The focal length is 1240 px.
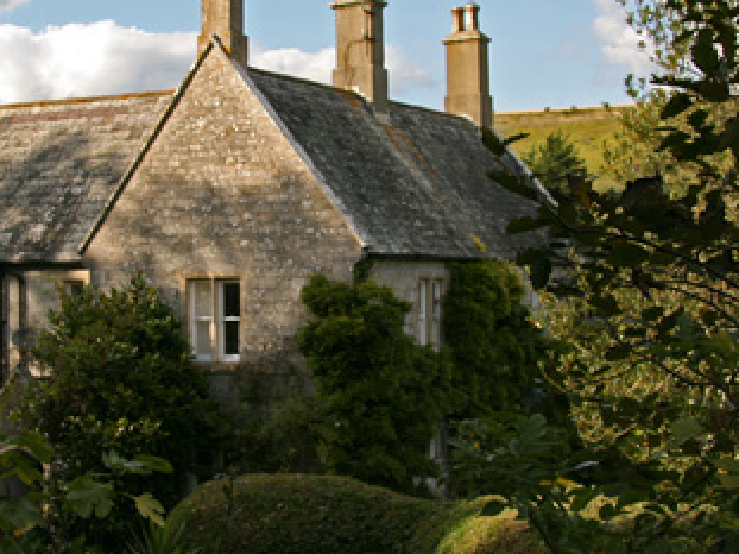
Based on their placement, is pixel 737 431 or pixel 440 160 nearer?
pixel 737 431

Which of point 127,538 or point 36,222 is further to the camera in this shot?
point 36,222

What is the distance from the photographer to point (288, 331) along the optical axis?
70.8ft

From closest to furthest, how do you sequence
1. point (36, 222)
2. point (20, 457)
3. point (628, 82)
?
point (20, 457)
point (628, 82)
point (36, 222)

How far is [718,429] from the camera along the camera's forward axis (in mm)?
3026

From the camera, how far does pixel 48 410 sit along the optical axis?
68.9 ft

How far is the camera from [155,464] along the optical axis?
3.05 meters

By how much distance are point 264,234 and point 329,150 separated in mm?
2354

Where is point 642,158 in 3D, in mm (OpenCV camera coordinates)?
(3169, -1394, 14805)

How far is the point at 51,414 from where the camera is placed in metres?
21.0

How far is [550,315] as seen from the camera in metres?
16.2

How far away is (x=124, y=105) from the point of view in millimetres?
27557

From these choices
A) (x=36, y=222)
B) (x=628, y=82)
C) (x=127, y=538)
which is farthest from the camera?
(x=36, y=222)

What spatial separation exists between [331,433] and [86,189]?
29.2 ft

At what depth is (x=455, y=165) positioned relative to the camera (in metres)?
28.3

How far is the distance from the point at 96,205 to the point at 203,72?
423 cm

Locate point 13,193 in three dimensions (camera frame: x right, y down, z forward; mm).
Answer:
(-7752, -1807, 26310)

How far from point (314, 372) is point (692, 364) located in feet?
57.4

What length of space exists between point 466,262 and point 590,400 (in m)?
20.6

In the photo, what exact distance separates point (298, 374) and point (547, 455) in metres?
18.1

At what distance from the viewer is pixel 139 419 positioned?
20.6 meters

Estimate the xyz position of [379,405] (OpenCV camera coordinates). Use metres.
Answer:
(0.14, 2.08, 20.31)
